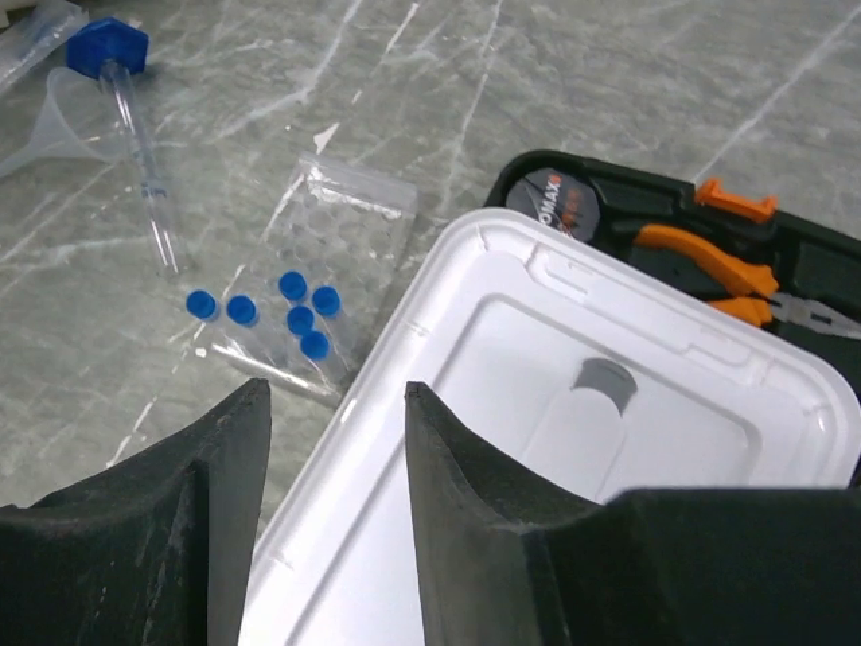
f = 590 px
Operator: Suppose a coordinate system puts the blue-capped test tube seen at <324, 296> at a higher x than the white lid seen at <523, 306>. Toward which image side, left or right, does x increase?
Robot: Left
Operator: From the camera's view, which way should the white lid seen at <523, 306> not be slid if it is meant to get closer to the blue-capped test tube seen at <324, 296> sideways: right or left?
Robot: Right
